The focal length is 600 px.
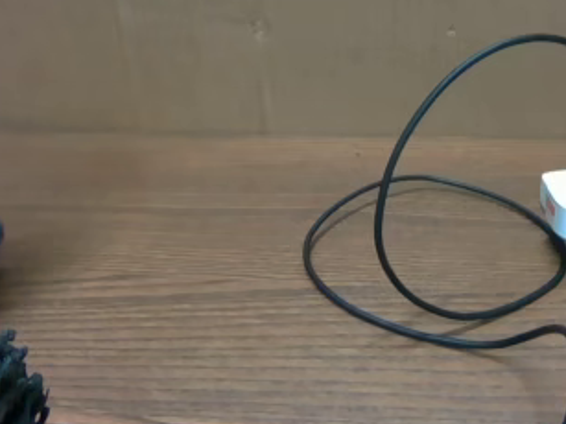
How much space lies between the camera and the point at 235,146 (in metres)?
0.627

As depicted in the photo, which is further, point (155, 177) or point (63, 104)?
point (63, 104)

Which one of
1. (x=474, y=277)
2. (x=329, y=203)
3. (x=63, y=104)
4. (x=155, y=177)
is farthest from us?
(x=63, y=104)

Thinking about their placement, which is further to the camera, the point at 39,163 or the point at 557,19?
the point at 39,163

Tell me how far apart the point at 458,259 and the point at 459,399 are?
0.419 feet

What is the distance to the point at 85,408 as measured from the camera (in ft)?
1.135

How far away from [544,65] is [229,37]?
1.031 ft

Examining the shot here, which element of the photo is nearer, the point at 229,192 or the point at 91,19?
the point at 229,192

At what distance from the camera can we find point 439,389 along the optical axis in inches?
12.84

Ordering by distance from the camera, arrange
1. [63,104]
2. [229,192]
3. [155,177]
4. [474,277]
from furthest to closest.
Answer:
[63,104] > [155,177] > [229,192] > [474,277]

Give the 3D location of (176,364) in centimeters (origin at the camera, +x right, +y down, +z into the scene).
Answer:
(-6.1, 8.8, 36.7)

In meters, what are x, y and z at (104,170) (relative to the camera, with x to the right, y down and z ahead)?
(-0.173, -0.042, 0.606)

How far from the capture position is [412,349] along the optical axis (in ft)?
1.162

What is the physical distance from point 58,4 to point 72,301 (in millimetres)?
356

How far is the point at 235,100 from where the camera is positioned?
0.641 m

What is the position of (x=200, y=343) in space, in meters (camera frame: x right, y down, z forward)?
(-0.049, 0.079, 0.379)

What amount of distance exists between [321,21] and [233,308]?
0.311m

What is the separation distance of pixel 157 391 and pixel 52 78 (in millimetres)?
452

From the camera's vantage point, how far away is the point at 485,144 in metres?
0.576

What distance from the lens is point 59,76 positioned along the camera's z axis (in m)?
0.677

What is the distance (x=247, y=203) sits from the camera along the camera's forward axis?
523 millimetres

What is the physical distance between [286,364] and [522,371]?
0.133m

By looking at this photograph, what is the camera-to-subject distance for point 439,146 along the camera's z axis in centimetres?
58.2
